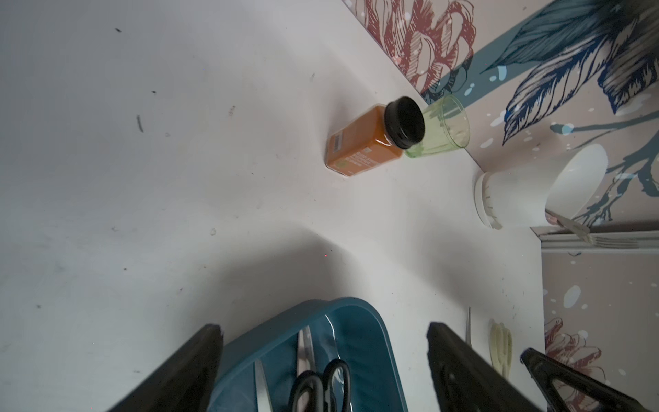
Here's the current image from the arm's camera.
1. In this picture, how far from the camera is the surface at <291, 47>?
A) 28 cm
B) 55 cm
A
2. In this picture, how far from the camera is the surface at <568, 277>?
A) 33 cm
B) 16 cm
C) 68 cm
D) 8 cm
C
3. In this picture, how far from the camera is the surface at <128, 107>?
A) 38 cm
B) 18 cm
B
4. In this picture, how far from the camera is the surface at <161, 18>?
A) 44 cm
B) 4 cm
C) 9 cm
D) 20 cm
D
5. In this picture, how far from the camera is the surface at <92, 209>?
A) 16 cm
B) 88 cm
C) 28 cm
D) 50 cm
A
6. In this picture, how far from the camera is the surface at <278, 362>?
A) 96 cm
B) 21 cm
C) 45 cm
B
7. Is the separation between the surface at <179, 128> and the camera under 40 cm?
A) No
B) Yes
B
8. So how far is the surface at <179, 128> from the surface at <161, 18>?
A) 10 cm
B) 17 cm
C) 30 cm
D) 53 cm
A
